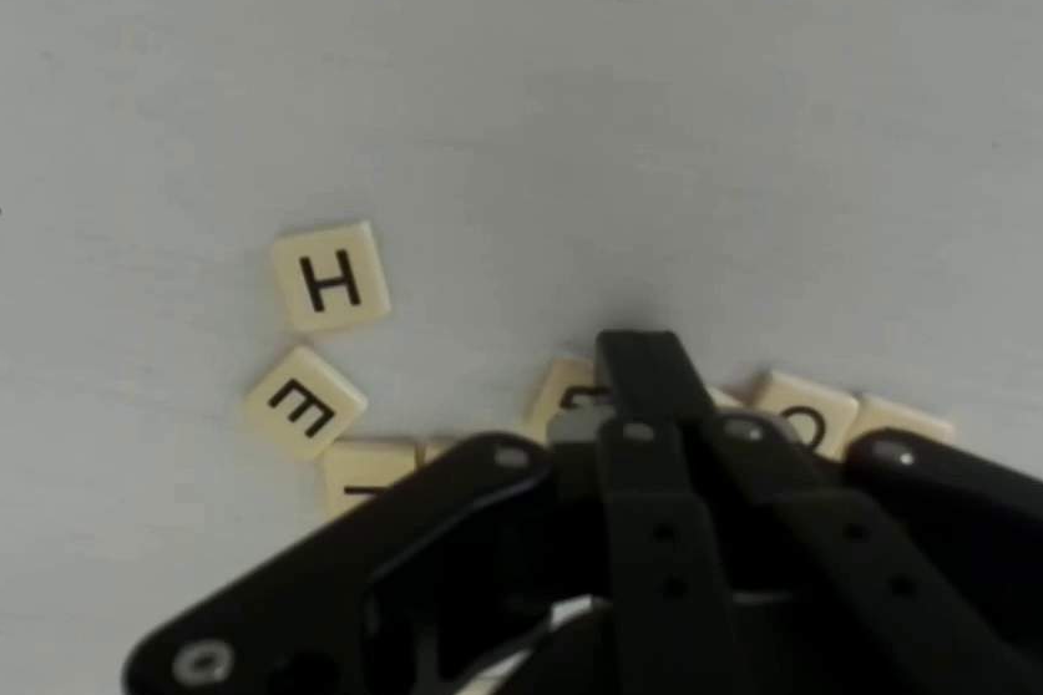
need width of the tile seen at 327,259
About 2.0cm.
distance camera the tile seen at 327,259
About 16.6cm.
